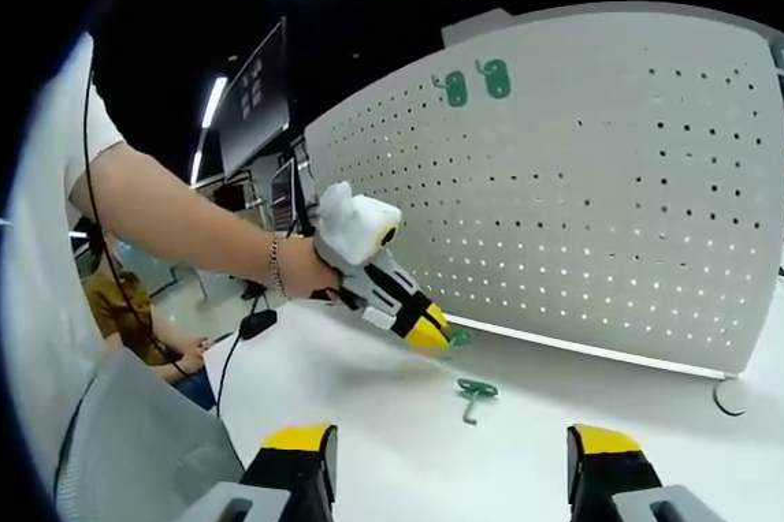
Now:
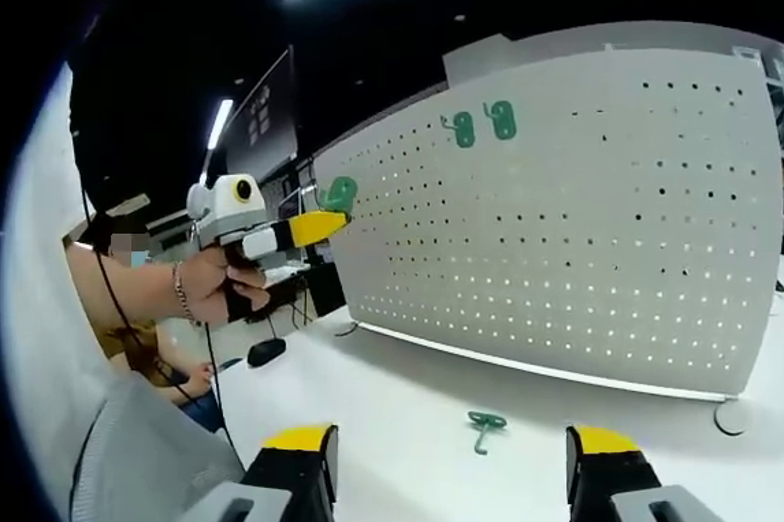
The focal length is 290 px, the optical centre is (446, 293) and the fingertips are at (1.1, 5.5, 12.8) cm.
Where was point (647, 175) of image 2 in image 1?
[647, 137]
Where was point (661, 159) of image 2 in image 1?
[662, 120]
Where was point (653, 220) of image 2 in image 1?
[653, 184]
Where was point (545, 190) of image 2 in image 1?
[539, 150]
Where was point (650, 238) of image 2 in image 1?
[650, 202]
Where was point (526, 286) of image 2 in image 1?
[519, 249]
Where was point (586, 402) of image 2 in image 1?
[580, 372]
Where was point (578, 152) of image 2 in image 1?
[573, 110]
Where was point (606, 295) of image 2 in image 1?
[603, 260]
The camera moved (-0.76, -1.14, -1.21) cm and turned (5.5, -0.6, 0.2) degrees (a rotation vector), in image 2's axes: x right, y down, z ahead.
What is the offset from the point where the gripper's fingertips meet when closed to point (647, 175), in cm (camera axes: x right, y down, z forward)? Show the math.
In image 1: (647, 137)
Lens distortion: too large to triangulate
Depth ≈ 20.3 cm
Right of the camera ≈ 18.5 cm
Down from the camera ≈ -10.9 cm
Offset = (right, down, depth) - fingertips = (18.5, -10.9, 20.3) - (1.1, 5.5, 12.8) = (17.4, -16.4, 7.5) cm
Between the fingers? no
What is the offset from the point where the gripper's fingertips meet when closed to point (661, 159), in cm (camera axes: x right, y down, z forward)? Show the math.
In image 1: (662, 120)
Lens distortion: too large to triangulate
Depth ≈ 18.8 cm
Right of the camera ≈ 19.5 cm
Down from the camera ≈ -12.3 cm
Offset = (right, down, depth) - fingertips = (19.5, -12.3, 18.8) - (1.1, 5.5, 12.8) = (18.4, -17.8, 6.0) cm
Between the fingers? no
